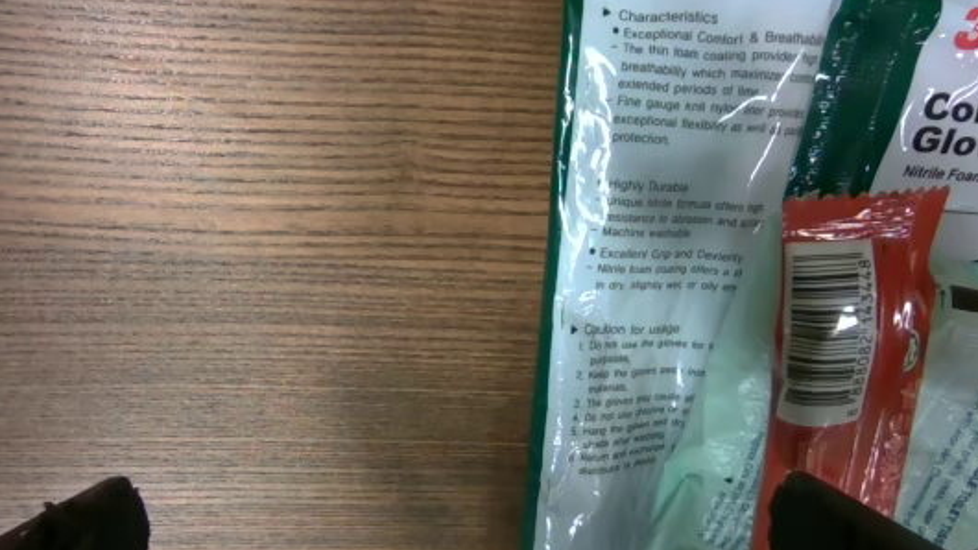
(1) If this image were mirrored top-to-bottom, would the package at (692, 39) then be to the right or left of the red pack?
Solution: Left
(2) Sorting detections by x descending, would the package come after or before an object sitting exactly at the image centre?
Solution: Before
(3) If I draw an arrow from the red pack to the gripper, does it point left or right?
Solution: Left
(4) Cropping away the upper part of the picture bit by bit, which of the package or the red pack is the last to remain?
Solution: The red pack
